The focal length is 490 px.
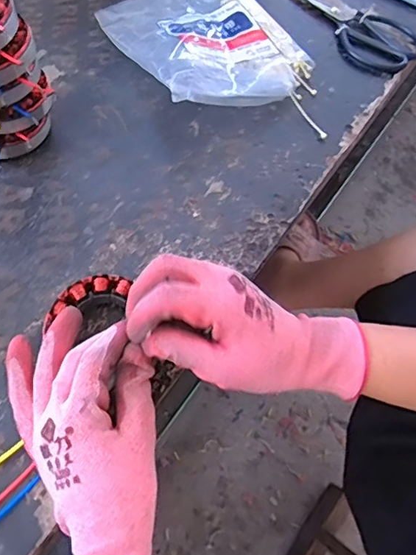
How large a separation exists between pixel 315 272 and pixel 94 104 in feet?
1.287

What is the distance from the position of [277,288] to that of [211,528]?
1.302 feet

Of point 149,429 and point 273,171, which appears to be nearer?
point 149,429

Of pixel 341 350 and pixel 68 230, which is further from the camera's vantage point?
pixel 68 230

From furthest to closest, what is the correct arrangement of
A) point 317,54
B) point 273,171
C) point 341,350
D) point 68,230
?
point 317,54, point 273,171, point 68,230, point 341,350

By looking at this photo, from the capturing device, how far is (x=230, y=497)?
90.2 centimetres

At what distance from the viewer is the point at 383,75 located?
0.559 metres

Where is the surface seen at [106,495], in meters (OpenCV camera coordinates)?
(-0.059, 0.117, 0.303)

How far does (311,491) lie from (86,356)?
698mm

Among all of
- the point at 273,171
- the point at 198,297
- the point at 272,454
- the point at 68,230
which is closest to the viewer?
the point at 198,297

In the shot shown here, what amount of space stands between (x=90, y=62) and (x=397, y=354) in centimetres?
43.8

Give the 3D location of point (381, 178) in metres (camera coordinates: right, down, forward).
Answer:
(0.410, -0.244, 1.182)

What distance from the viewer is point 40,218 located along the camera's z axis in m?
0.438

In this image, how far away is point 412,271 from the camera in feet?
1.969

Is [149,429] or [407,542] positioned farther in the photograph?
[407,542]

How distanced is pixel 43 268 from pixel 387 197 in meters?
0.944

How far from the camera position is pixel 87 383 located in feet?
1.036

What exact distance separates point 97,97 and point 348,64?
30.5 centimetres

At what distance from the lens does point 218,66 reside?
49.5 cm

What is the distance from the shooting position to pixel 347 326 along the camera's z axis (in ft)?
1.191

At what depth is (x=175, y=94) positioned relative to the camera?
1.469 feet

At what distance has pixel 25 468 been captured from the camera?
14.04 inches

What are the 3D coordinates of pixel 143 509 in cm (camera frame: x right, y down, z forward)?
(-3.9, 12.6, 31.1)
